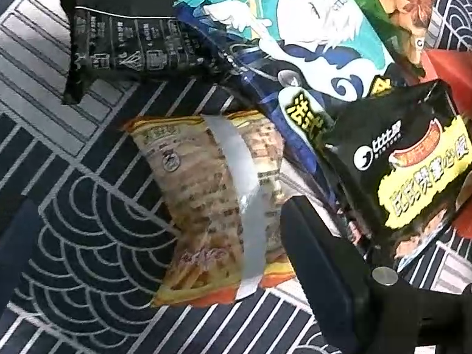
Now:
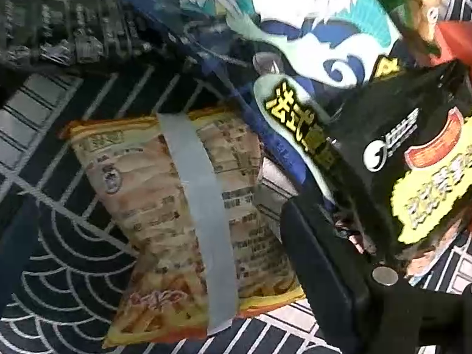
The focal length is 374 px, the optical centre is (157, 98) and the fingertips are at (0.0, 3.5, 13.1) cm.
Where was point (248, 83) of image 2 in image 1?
[274, 93]
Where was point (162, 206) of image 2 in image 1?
[213, 180]
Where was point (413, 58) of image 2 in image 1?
[403, 79]
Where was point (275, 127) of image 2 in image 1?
[294, 128]
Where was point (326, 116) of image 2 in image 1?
[332, 122]
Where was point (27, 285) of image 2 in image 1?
[81, 258]
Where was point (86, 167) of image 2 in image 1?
[147, 153]
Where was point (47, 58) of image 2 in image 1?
[123, 64]
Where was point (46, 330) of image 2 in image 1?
[94, 299]
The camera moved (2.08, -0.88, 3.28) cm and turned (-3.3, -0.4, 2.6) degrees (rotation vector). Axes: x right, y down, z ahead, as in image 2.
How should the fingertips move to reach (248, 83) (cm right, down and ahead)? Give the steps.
In image 1: (274, 93)
Lens distortion: too large to triangulate
Depth ~ 12.0 cm
Right of the camera = (x - centre x) * depth / focal length = (248 - 157) * 12.0 / 374 = 2.9 cm
Down from the camera = (y - centre y) * depth / focal length = (83 - 98) * 12.0 / 374 = -0.5 cm
From the fingertips = (right, down, depth) - fingertips = (2.9, -0.5, 12.0) - (0.0, 3.5, 13.1) = (2.9, -4.0, -1.1) cm
Would closing now pinch that exact spot? no
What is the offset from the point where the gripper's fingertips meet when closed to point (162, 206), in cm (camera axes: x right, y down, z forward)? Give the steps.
In image 1: (213, 180)
Lens distortion: small
Without the rotation = (213, 180) rotated by (3.3, 0.4, -2.6) degrees = (218, 155)
Parallax in x = 218 - 162 = 56 px
Pixels from centre = 218 - 157 = 61 px
Depth = (focal length * move right - pixels from centre * move ahead) / parallax = (374 * 2.08 - 61 * 3.28) / 56 = (777.92 - 200.08) / 56 = 577.84 / 56 = 10.3 cm
Right of the camera = (x - centre x) * depth / focal length = (162 - 157) * 10.3 / 374 = 0.1 cm
Down from the camera = (y - centre y) * depth / focal length = (206 - 98) * 10.3 / 374 = 3.0 cm
From the fingertips = (right, down, depth) - fingertips = (0.1, 3.0, 10.3) - (0.0, 3.5, 13.1) = (0.1, -0.5, -2.8) cm
Would closing now pinch that exact spot? maybe
